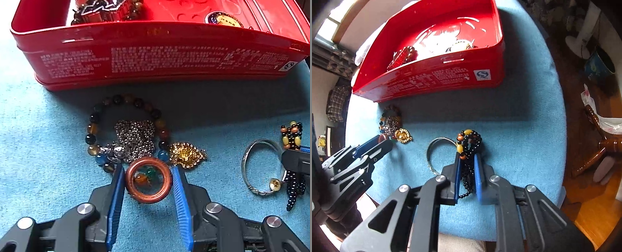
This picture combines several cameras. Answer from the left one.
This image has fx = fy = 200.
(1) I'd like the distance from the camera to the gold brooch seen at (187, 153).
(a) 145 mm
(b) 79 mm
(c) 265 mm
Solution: a
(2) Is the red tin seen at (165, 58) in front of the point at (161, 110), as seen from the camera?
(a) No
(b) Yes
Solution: b
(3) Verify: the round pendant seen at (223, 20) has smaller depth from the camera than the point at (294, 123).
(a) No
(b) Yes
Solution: a
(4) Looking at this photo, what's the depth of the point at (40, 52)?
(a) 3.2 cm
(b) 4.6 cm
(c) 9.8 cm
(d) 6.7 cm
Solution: c
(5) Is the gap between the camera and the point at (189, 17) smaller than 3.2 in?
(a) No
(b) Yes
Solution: a
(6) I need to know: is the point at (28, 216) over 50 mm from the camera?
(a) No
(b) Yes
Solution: b
